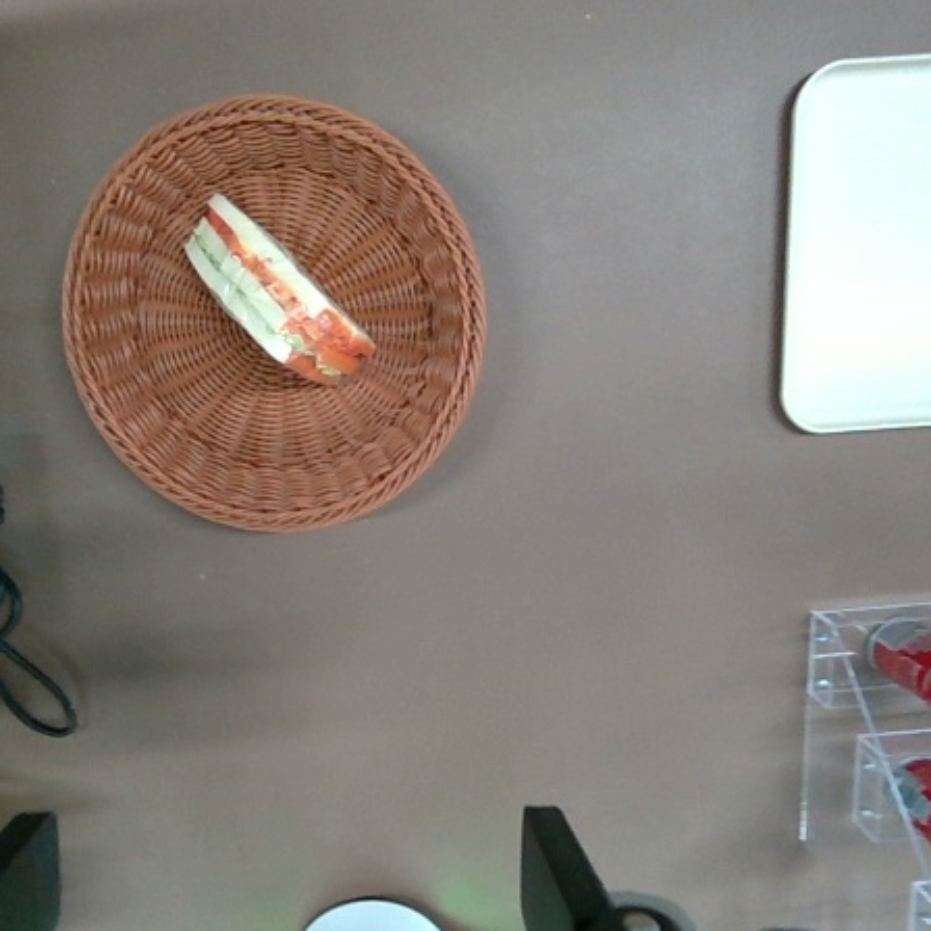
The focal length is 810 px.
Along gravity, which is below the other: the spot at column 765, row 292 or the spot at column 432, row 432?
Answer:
The one that's lower is the spot at column 765, row 292.
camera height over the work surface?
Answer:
The lens's height over the work surface is 628 millimeters.
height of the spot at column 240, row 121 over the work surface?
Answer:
Measured up from the work surface, the spot at column 240, row 121 is at 48 millimeters.
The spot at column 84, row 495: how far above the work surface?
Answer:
The spot at column 84, row 495 is 0 millimeters above the work surface.
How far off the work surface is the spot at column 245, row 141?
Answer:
The spot at column 245, row 141 is 37 millimeters above the work surface.
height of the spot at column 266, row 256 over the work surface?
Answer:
Relative to the work surface, the height of the spot at column 266, row 256 is 74 millimeters.
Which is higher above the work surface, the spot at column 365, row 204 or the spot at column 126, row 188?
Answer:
The one that's higher is the spot at column 126, row 188.
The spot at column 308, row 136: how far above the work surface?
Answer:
The spot at column 308, row 136 is 42 millimeters above the work surface.
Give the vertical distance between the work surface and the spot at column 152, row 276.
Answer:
Relative to the work surface, the height of the spot at column 152, row 276 is 18 millimeters.
